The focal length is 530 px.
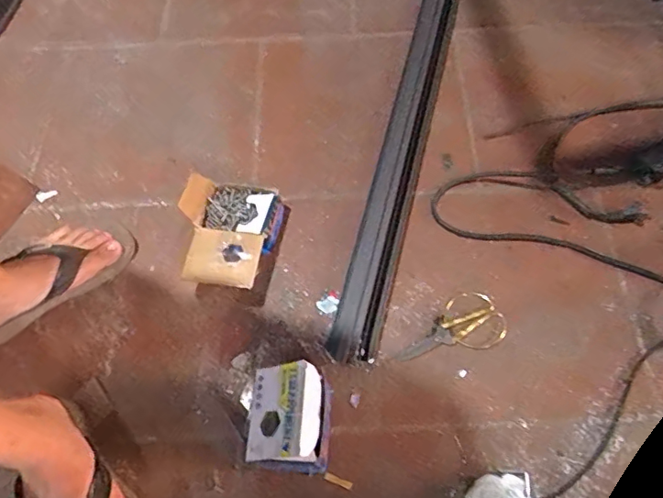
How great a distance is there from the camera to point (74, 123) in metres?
1.093

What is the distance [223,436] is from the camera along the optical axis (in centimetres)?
75.3

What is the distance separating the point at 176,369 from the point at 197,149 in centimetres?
41.8

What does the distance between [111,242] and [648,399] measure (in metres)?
0.878

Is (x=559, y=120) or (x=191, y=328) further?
(x=559, y=120)

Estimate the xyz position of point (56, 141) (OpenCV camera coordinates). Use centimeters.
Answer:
(-52.9, -20.5, 107.2)

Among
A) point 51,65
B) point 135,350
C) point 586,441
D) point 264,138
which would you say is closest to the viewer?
point 586,441

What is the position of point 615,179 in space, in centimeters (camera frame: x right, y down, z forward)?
(51.6, -12.7, 94.3)

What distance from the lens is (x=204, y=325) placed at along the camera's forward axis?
84.0cm

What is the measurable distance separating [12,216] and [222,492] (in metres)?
0.609

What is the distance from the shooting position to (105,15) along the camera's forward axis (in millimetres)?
1251

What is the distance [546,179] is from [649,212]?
19.5 centimetres

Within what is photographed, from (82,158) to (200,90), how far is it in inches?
10.68

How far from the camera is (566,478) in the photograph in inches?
28.00

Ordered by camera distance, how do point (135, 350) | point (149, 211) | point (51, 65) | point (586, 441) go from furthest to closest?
point (51, 65), point (149, 211), point (135, 350), point (586, 441)

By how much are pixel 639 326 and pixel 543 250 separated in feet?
0.635

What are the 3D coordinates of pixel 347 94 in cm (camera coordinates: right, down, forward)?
(3.3, -31.3, 109.5)

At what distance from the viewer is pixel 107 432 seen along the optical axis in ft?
2.508

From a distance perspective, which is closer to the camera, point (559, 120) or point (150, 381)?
point (150, 381)

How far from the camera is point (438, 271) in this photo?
0.881m

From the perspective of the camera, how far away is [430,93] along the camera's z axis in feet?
3.152

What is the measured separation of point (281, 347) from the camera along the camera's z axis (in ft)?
2.673

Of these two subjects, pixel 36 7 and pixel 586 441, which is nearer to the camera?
pixel 586 441
